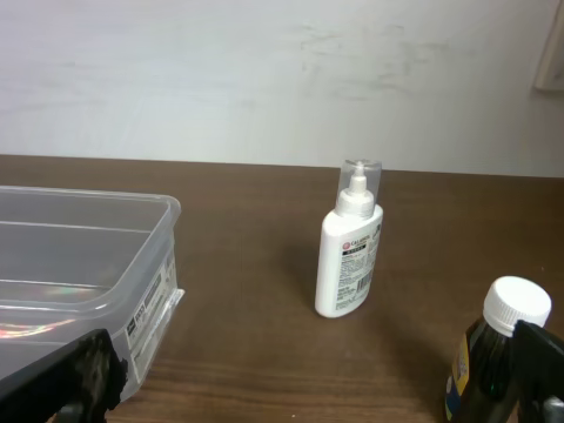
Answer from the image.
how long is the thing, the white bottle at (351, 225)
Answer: about 13.3 centimetres
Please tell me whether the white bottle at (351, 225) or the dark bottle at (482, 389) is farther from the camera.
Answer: the white bottle
